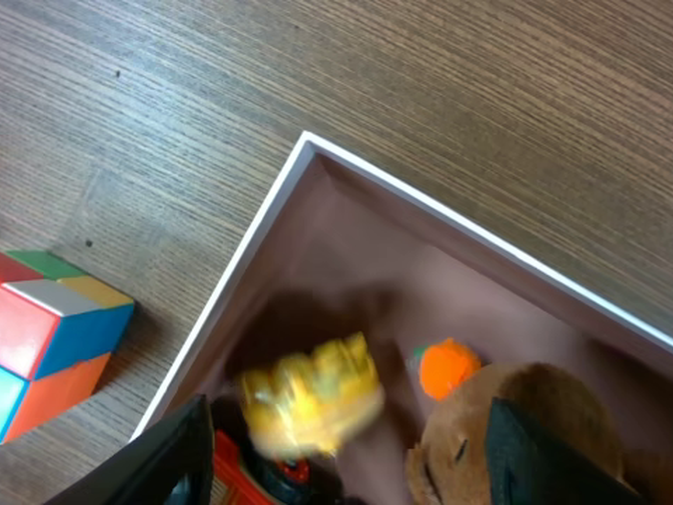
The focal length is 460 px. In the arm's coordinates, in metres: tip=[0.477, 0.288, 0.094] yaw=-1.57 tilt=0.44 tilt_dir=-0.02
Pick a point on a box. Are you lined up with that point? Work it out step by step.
Box: pixel (362, 258)
Where the gripper would land: (352, 340)
Gap right in the image ≈ 0.004 m
Gap up in the image ≈ 0.032 m
Image right, in the arm's axes = (cos(yaw), sin(yaw)) = (cos(-1.57), sin(-1.57)) = (0.001, -1.000)
Image up, in the arm's axes = (-sin(yaw), cos(yaw)) = (1.000, 0.001)
Move = gap right · image right + gap up · image up = 0.004 · (0.001, -1.000) + 0.032 · (1.000, 0.001) = (0.032, -0.004) m
Goal = tip + move = (0.477, 0.288) + (0.032, -0.004) = (0.509, 0.284) m
Distance to move = √(0.032² + (-0.004)²) = 0.032 m
Lined up (within 0.02 m)? 0.032 ≥ 0.02, so no
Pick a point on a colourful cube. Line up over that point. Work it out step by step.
Colourful cube: pixel (18, 321)
Where the gripper would land: (352, 340)
Gap right in the image ≈ -0.111 m
Gap up in the image ≈ 0.011 m
Image right, in the arm's axes = (cos(yaw), sin(yaw)) = (cos(-1.57), sin(-1.57)) = (0.001, -1.000)
Image up, in the arm's axes = (-sin(yaw), cos(yaw)) = (1.000, 0.001)
Move = gap right · image right + gap up · image up = -0.111 · (0.001, -1.000) + 0.011 · (1.000, 0.001) = (0.011, 0.111) m
Goal = tip + move = (0.477, 0.288) + (0.011, 0.111) = (0.488, 0.399) m
Distance to move = √(0.011² + 0.111²) = 0.112 m
Lined up already (within 0.02 m)? 0.112 ≥ 0.02, so no
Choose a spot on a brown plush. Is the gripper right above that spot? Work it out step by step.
Brown plush: pixel (446, 462)
Where the gripper would land: (352, 340)
Gap right in the image ≈ 0.029 m
Gap up in the image ≈ -0.030 m
Image right, in the arm's axes = (cos(yaw), sin(yaw)) = (cos(-1.57), sin(-1.57)) = (0.001, -1.000)
Image up, in the arm's axes = (-sin(yaw), cos(yaw)) = (1.000, 0.001)
Move = gap right · image right + gap up · image up = 0.029 · (0.001, -1.000) + (-0.030) · (1.000, 0.001) = (-0.030, -0.029) m
Goal = tip + move = (0.477, 0.288) + (-0.030, -0.029) = (0.447, 0.259) m
Distance to move = √((-0.030)² + (-0.029)²) = 0.042 m
Lined up (within 0.02 m)? 0.042 ≥ 0.02, so no
